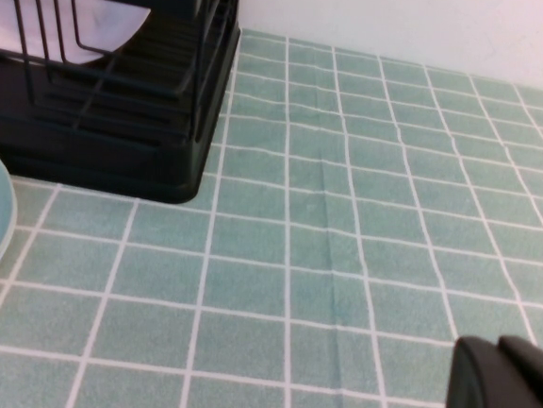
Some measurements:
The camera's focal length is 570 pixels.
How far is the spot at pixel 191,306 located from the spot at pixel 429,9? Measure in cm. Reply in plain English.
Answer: Straight-line distance, the spot at pixel 191,306 to the spot at pixel 429,9: 42 cm.
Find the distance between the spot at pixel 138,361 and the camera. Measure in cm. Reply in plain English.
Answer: The estimated depth of the spot at pixel 138,361 from the camera is 27 cm.
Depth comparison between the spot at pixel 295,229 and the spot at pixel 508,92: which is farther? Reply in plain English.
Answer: Out of the spot at pixel 295,229 and the spot at pixel 508,92, the one further from the camera is the spot at pixel 508,92.
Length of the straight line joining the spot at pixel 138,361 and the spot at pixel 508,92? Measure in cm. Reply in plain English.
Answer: The distance separating the spot at pixel 138,361 and the spot at pixel 508,92 is roughly 49 cm.
